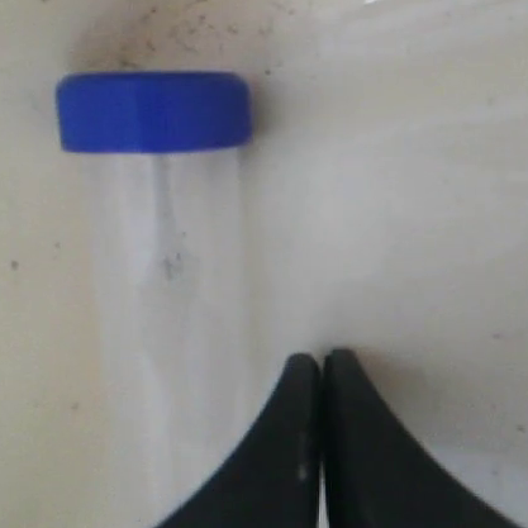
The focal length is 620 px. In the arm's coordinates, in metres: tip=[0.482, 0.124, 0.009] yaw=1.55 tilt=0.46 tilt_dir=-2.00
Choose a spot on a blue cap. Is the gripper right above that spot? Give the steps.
Blue cap: at (110, 112)
Going straight down, the gripper lands at: (320, 396)
Error right in the image ≈ -0.023 m
Error up in the image ≈ 0.054 m
Image right, in the arm's axes = (cos(yaw), sin(yaw)) = (cos(1.55), sin(1.55)) = (0.021, 1.000)
Image up, in the arm's axes = (-sin(yaw), cos(yaw)) = (-1.000, 0.021)
Move = error right × image right + error up × image up = -0.023 × (0.021, 1.000) + 0.054 × (-1.000, 0.021) = (-0.054, -0.022) m
Target = tip + move = (0.482, 0.124) + (-0.054, -0.022) = (0.428, 0.102) m
Length of the move = √((-0.054)² + (-0.022)²) = 0.058 m
Lined up (within 0.02 m)? 0.058 ≥ 0.02, so no
